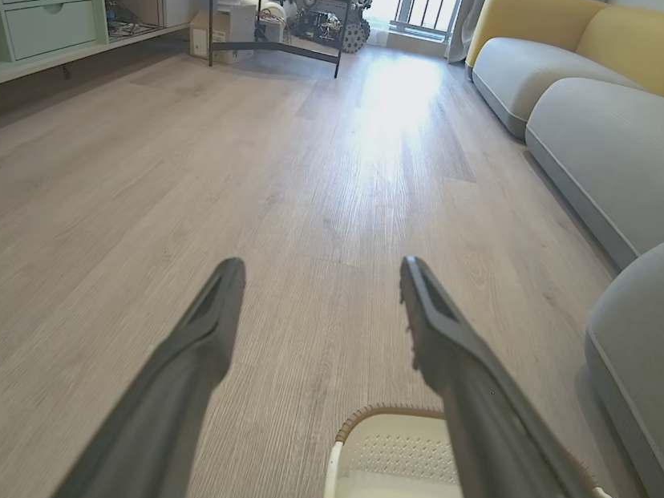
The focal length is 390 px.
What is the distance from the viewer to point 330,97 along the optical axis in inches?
77.16

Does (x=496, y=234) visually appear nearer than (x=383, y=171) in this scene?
Yes

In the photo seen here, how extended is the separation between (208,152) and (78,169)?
0.368 meters

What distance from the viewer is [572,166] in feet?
4.198

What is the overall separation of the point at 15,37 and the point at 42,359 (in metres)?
1.087

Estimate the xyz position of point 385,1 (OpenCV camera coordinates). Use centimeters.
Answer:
(49.8, -233.5, 350.0)

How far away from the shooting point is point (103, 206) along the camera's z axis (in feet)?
3.100

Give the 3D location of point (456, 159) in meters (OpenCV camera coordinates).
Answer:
(0.502, -0.362, 1.558)

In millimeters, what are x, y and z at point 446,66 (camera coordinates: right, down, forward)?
(967, -1557, 3211)

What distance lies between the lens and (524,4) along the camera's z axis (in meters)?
2.482

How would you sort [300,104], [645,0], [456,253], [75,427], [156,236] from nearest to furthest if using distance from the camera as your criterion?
[75,427] → [156,236] → [456,253] → [300,104] → [645,0]

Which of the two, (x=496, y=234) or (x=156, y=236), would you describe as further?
(x=496, y=234)

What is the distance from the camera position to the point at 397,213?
1137 mm

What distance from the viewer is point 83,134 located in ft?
4.040

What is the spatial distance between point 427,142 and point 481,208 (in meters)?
0.531

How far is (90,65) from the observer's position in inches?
70.91

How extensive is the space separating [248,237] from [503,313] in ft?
1.986

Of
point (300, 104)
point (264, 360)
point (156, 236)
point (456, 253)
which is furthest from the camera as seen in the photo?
point (300, 104)

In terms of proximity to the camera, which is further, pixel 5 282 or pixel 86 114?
pixel 86 114

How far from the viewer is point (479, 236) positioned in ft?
3.654

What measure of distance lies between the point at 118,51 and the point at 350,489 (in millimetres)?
2392

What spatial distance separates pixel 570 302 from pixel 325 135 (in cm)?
103.8

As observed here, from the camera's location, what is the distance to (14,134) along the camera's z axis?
116.2 cm
